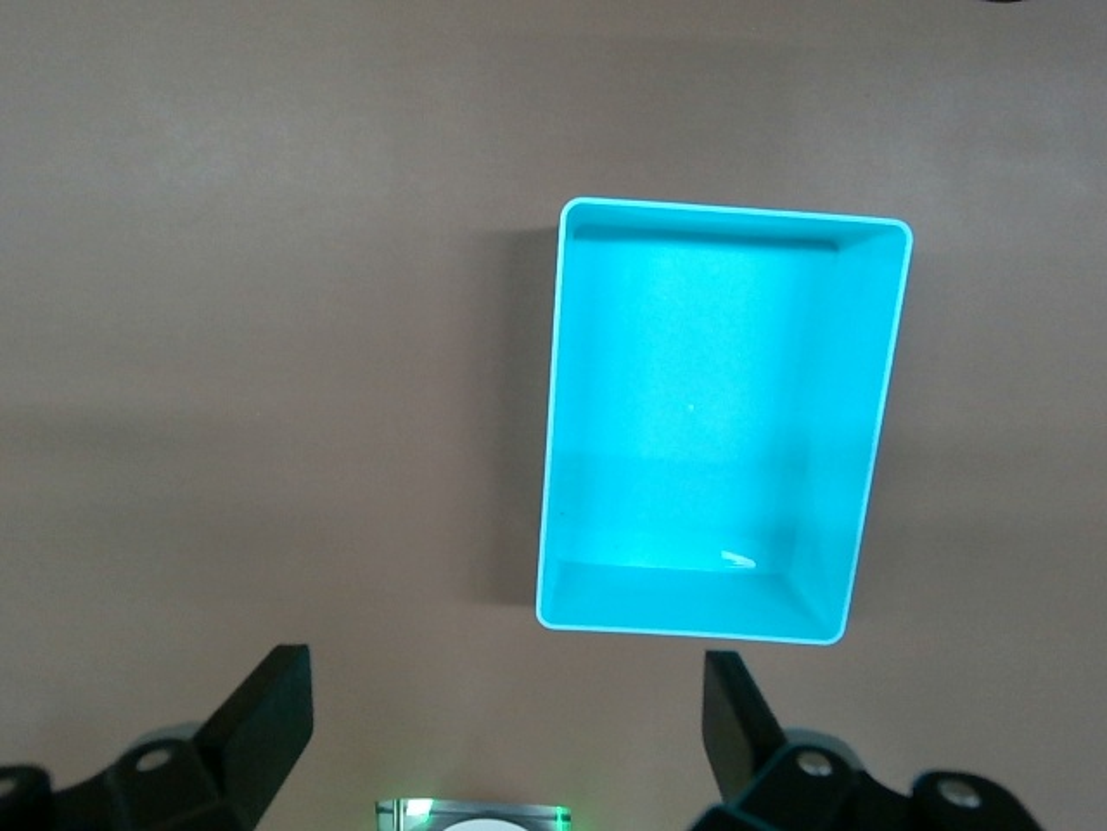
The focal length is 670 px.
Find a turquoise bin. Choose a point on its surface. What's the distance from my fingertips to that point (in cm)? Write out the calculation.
Where the fingertips would meet: pixel (513, 661), depth ≈ 16.4 cm
Turquoise bin: pixel (723, 336), depth ≈ 56.2 cm
Forward = object depth - fingertip depth = 56.2 - 16.4 = 39.8 cm
Right of the fingertips ≈ 15.0 cm
Down from the fingertips ≈ -12.8 cm
Straight-line distance = √(forward² + right² + down²) = √(39.8² + 15.0² + (-12.8)²) = 44.4 cm
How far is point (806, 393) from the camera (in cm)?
57.1
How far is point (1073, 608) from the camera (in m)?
0.609
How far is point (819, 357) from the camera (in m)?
0.564
